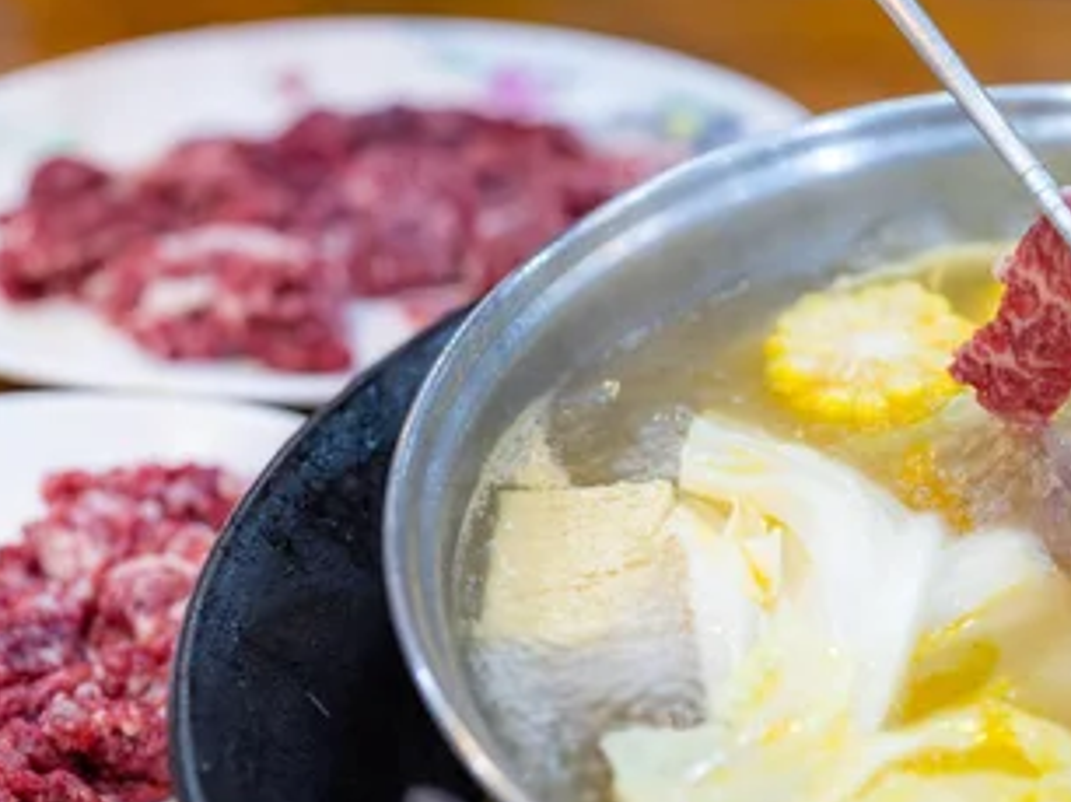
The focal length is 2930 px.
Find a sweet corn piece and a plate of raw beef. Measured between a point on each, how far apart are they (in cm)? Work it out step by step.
Sweet corn piece: at (866, 355), depth ≈ 55.7 cm
Plate of raw beef: at (257, 197), depth ≈ 77.3 cm
Difference in the image plane ≈ 16.5 cm
Depth difference = 77.3 − 55.7 = 21.6 cm
Distance = √(difference in the image plane² + depth difference²) = √(16.5² + 21.6²) = 27.2 cm
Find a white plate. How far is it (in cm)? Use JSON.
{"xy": [194, 92], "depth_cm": 85.2}
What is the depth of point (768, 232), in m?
0.58
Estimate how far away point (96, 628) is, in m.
0.59
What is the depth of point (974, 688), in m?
0.49
